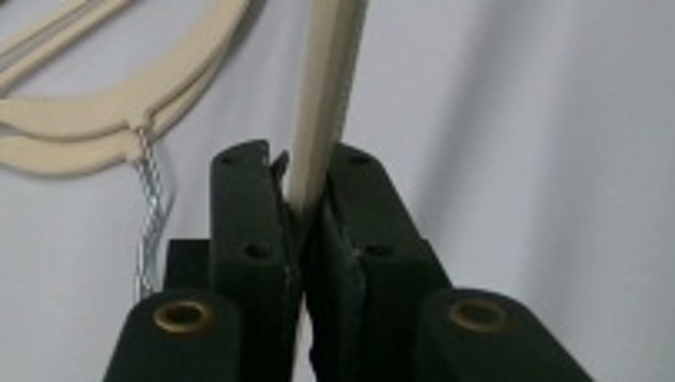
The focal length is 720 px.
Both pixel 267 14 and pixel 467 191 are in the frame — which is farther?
pixel 267 14

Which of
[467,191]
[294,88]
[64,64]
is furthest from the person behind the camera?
[64,64]

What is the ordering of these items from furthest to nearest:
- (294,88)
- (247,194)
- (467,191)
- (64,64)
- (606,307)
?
(64,64) → (294,88) → (467,191) → (606,307) → (247,194)

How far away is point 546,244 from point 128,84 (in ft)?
0.533

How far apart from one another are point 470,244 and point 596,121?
0.162ft

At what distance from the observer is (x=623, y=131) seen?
21.4 centimetres

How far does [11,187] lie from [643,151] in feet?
0.756

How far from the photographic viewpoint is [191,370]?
64 mm

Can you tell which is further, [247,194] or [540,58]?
[540,58]

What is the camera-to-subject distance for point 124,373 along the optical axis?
6.2cm

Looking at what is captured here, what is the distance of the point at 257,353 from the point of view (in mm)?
80

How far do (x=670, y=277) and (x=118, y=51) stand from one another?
210 mm

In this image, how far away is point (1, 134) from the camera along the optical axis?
296mm

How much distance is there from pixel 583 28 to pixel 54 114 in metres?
0.198

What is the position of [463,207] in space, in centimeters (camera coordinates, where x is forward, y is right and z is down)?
(22.2, 3.6, 0.5)

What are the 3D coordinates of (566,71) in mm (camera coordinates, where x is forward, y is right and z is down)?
(224, 66, -36)

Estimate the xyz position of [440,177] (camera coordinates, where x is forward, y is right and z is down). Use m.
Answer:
(0.227, 0.030, -0.004)

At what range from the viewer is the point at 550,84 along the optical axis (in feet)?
0.737

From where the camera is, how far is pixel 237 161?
0.107 m

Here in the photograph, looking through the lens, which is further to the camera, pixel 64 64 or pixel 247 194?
pixel 64 64

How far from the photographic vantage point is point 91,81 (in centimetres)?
28.8

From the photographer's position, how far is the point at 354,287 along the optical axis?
0.081 meters
